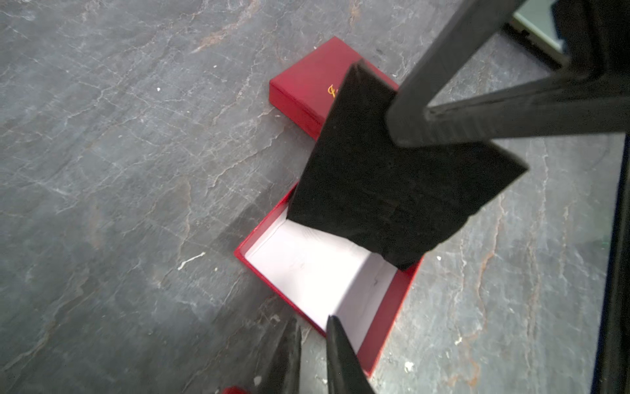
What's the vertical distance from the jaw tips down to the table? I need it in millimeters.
38 mm

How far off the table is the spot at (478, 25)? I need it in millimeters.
115 mm

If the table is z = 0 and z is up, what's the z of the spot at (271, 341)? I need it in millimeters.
0 mm

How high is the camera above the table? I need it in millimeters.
143 mm

